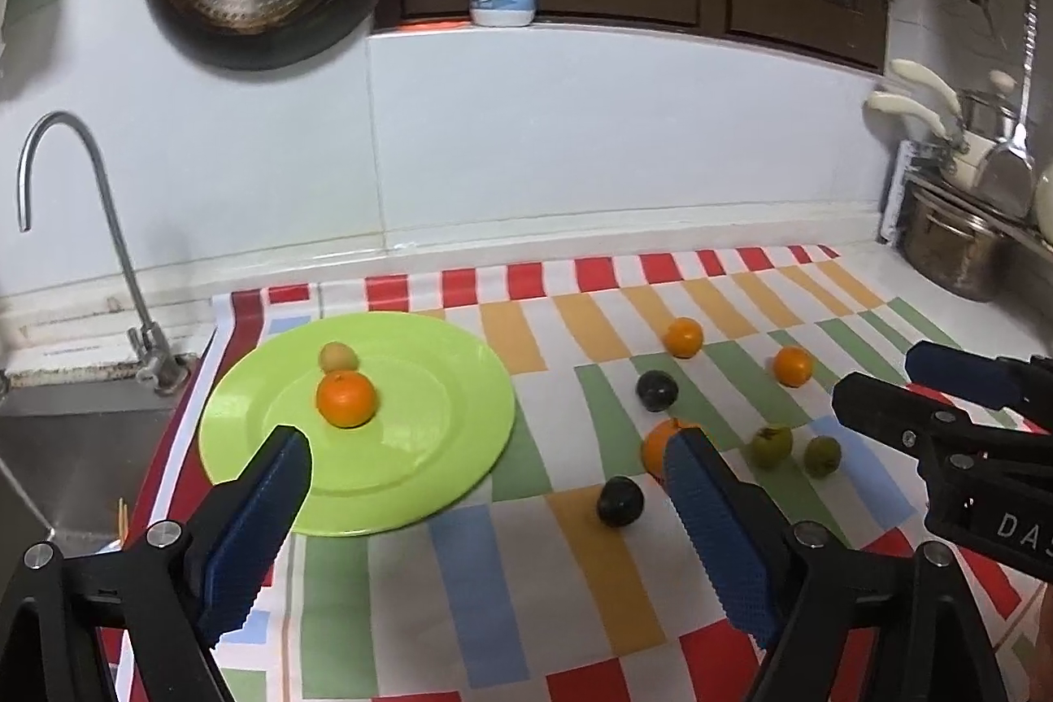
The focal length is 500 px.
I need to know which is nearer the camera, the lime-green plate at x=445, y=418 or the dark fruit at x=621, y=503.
dark fruit
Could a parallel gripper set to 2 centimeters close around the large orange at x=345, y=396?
No
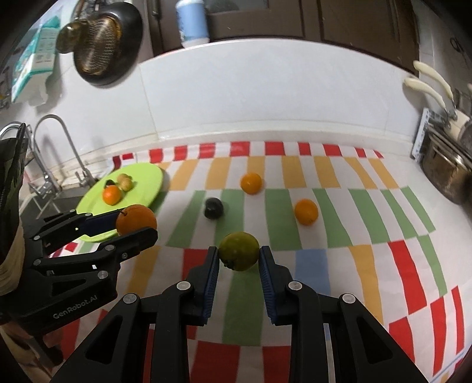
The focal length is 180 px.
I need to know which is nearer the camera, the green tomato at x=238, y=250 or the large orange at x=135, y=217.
green tomato
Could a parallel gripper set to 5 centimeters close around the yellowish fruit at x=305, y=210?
Yes
